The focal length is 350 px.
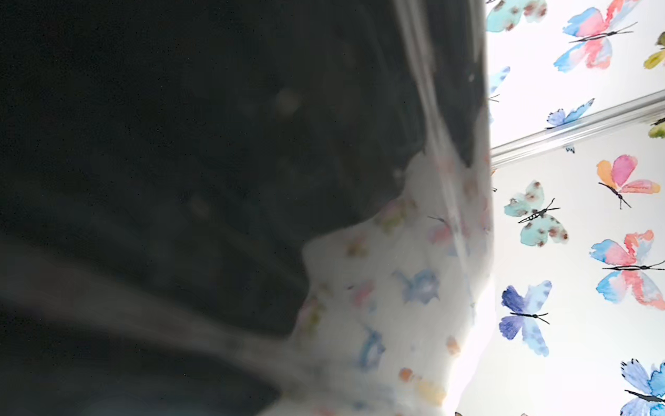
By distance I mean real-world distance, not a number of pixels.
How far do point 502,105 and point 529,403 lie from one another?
590 millimetres

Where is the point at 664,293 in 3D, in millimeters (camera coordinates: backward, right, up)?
(-610, 664, -157)

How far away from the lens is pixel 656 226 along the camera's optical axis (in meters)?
0.653

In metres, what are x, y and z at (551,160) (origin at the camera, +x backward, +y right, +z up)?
(-0.799, 0.531, 0.108)

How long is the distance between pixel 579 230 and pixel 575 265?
77mm

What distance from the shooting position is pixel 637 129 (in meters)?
0.731

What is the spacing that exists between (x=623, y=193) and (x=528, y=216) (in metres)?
0.202

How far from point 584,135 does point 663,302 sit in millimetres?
379

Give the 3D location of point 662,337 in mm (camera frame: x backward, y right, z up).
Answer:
(-588, 642, -234)

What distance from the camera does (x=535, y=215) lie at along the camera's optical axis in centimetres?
77.4

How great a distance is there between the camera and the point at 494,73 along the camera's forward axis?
66.7 centimetres

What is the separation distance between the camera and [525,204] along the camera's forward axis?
0.793m

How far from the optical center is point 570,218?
0.738 meters

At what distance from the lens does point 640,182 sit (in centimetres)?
69.4

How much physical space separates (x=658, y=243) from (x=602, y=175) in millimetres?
177

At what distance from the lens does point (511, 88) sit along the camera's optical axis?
27.36 inches

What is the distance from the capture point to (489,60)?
64.3 cm

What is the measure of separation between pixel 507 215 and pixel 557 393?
1.237 feet
